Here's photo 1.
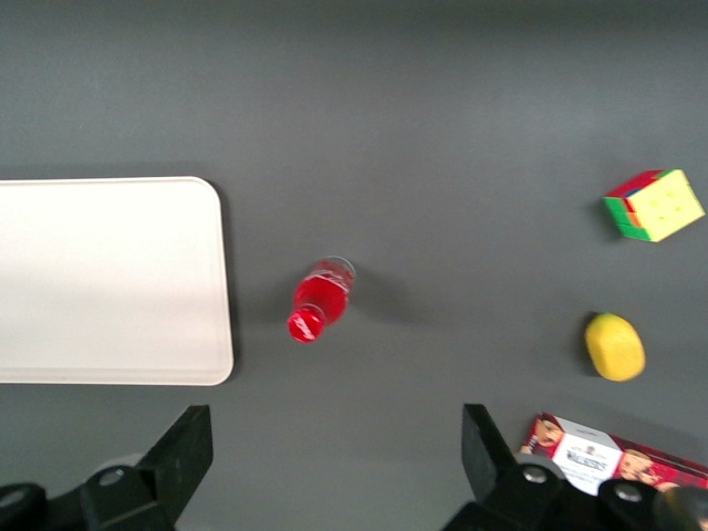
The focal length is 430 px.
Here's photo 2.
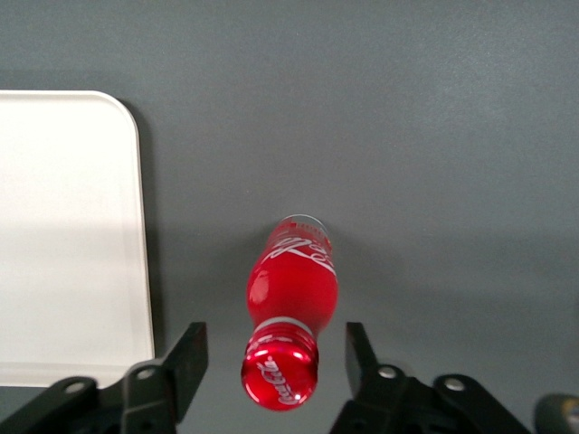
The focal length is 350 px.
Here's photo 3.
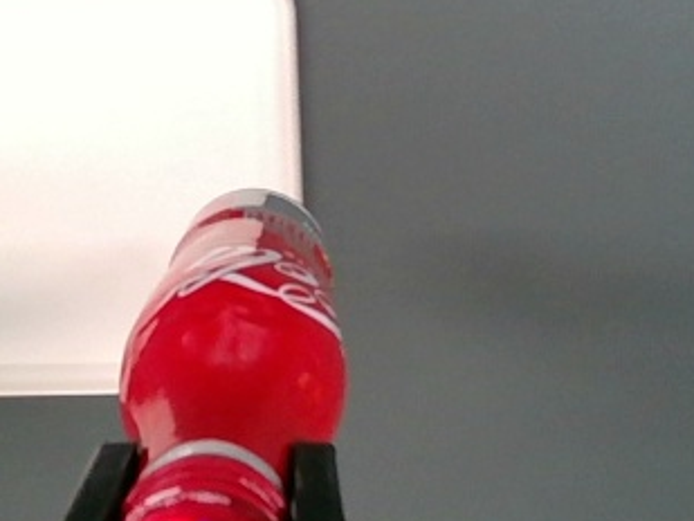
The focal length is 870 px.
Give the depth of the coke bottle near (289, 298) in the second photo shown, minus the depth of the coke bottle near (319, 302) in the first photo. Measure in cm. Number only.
-22.6
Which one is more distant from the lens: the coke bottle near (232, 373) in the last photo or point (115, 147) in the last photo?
point (115, 147) in the last photo
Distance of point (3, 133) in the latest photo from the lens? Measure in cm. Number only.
51.6
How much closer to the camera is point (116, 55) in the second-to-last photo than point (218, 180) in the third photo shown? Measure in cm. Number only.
24.6
